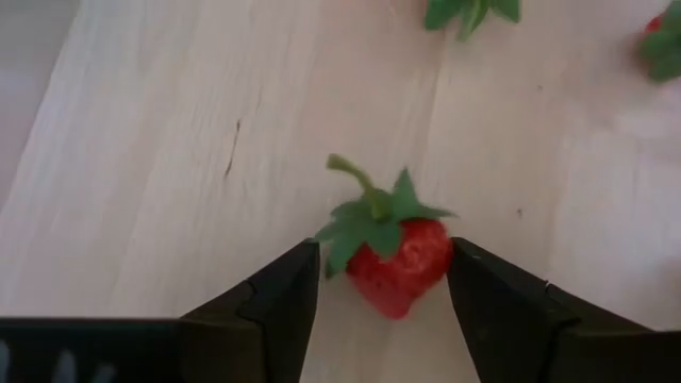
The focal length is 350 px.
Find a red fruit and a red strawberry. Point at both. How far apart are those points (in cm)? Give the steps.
Red fruit: pixel (394, 281), depth ≈ 9.0 cm
Red strawberry: pixel (386, 233), depth ≈ 9.2 cm
Gap across the image ≈ 1.2 cm
Depth gap = 9.2 − 9.0 = 0.2 cm
Distance = √(gap across the image² + depth gap²) = √(1.2² + 0.2²) = 1.2 cm
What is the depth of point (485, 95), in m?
0.122
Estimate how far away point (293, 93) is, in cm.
12.0
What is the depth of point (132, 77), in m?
0.120
